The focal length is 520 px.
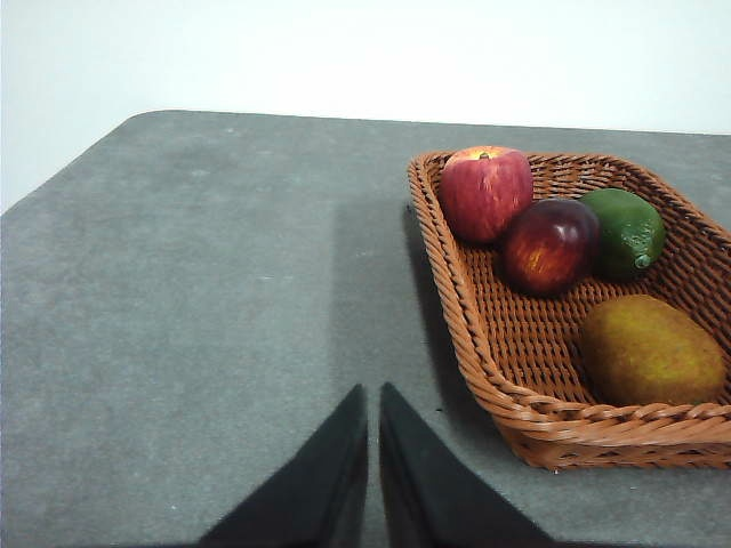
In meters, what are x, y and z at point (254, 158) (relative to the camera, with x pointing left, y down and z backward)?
(0.131, -0.127, -0.566)

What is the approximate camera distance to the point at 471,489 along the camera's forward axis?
7.8cm

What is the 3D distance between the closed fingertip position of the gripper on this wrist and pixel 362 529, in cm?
11.9

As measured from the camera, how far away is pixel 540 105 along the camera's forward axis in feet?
2.328

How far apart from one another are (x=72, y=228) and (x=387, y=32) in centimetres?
43.7

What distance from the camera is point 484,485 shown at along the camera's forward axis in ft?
0.262

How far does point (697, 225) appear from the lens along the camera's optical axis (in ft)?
1.129

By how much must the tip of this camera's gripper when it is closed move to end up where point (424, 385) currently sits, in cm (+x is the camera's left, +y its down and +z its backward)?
(-2.7, 3.2, -16.4)

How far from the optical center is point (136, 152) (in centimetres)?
56.2

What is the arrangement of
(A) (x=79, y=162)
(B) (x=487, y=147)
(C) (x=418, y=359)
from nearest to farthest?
(C) (x=418, y=359)
(B) (x=487, y=147)
(A) (x=79, y=162)

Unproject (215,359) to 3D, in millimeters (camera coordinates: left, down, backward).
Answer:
(91, 48, -296)

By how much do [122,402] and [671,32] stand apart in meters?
0.742

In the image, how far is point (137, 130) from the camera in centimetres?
62.2

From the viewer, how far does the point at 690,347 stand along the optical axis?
0.807ft

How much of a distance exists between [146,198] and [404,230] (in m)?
0.234

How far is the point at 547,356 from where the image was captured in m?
0.299

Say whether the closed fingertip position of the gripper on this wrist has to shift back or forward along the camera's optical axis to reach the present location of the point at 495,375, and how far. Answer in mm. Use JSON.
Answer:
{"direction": "forward", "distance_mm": 83}

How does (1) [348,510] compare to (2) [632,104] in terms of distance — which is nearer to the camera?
(1) [348,510]

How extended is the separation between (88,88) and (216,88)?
0.160 metres

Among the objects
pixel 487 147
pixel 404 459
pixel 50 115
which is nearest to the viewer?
pixel 404 459

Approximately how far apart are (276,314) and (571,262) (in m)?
0.188

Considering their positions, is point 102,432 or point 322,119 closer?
point 102,432

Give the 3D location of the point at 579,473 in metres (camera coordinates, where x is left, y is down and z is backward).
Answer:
(-0.096, 0.094, -0.245)

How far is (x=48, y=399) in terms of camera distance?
26.5 cm

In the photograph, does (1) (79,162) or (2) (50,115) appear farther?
(2) (50,115)

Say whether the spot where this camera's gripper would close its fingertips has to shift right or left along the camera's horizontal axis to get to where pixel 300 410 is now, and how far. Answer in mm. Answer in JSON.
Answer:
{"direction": "left", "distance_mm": 39}

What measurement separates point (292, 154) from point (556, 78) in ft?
1.216
